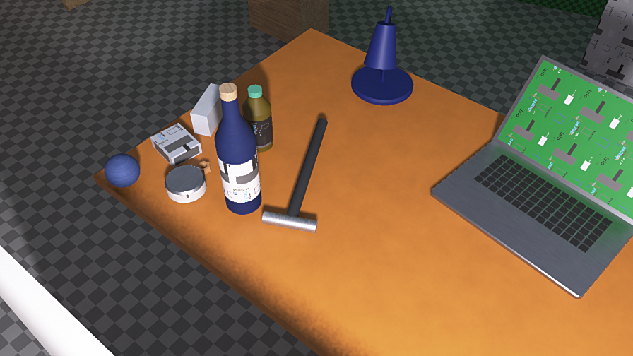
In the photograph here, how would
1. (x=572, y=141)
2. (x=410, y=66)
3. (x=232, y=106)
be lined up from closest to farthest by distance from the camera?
1. (x=232, y=106)
2. (x=572, y=141)
3. (x=410, y=66)

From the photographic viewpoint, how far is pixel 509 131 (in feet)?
4.01

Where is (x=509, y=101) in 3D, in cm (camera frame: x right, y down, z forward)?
(95.3, -37.8, 263.5)

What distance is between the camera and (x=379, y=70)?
141.4 centimetres

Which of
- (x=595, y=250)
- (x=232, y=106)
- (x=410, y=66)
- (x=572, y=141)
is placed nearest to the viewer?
(x=232, y=106)

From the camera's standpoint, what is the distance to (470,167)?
118.9 centimetres

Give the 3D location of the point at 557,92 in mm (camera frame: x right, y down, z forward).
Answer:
(519, -183, 1149)

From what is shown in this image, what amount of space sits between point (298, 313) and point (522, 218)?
0.50 metres

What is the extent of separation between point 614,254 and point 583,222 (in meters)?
0.08

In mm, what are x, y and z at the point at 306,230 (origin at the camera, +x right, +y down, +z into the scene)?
(-19, 105, 1067)

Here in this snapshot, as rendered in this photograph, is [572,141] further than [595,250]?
Yes

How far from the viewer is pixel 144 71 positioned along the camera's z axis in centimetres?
277.0

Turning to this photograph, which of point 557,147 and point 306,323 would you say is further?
point 557,147

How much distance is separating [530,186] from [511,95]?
5.419 ft

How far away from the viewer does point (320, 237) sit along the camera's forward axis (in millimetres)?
1072

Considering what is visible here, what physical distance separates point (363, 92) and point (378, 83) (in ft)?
0.17

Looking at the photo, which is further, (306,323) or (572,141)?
(572,141)

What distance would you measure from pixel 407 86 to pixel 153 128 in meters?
1.49

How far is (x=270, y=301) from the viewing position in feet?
3.20

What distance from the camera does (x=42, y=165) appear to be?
2.32m

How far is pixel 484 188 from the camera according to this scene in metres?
1.15

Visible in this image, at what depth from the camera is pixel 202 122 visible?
1.24 metres

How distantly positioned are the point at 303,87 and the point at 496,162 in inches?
20.48
